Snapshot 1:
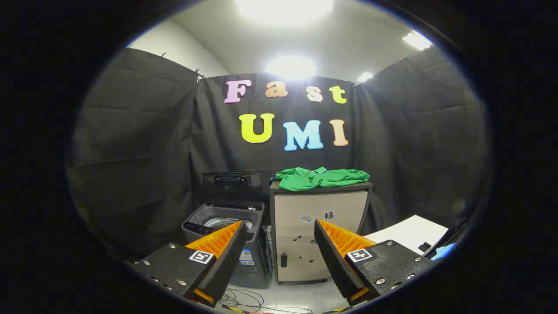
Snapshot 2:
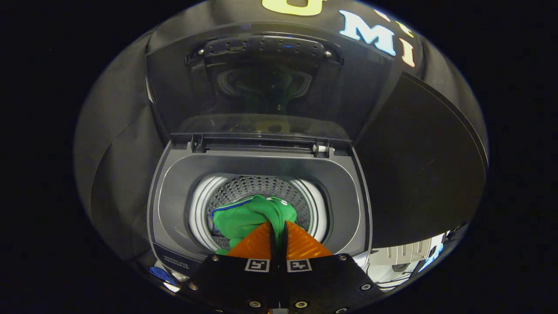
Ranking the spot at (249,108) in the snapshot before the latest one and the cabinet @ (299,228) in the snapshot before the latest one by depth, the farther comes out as the spot at (249,108) in the snapshot before the latest one.
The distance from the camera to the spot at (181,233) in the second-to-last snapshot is 83 cm.
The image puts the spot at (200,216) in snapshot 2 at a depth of 22 cm.
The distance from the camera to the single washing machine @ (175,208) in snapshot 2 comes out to 19 cm.
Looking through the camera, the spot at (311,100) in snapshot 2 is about 18 cm away.
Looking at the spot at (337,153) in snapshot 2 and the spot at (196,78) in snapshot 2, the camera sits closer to the spot at (196,78) in snapshot 2.
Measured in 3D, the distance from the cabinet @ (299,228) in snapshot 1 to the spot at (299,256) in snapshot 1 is 21 cm.
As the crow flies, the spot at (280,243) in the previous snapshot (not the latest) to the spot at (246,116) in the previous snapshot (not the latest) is 119 cm.
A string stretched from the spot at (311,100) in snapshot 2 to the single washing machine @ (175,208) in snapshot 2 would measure 30 cm.
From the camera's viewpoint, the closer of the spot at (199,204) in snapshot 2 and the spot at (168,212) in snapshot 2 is the spot at (168,212) in snapshot 2.
